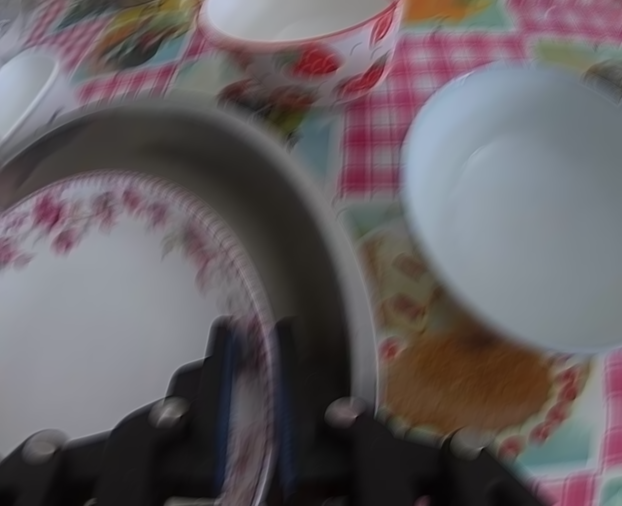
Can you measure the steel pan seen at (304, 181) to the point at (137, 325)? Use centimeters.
8.4 cm
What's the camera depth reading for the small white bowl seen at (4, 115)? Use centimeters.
24.7 cm
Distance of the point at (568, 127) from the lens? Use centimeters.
14.2 cm
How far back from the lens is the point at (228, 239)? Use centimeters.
12.8 cm
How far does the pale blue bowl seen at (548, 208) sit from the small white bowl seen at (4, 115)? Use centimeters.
36.7 cm
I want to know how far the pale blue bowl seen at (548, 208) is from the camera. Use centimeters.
14.7 cm
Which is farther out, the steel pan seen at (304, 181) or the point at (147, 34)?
The point at (147, 34)
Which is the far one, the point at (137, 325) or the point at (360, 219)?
The point at (360, 219)
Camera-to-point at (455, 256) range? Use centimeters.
13.8 cm
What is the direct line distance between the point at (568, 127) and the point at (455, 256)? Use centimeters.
7.9 cm
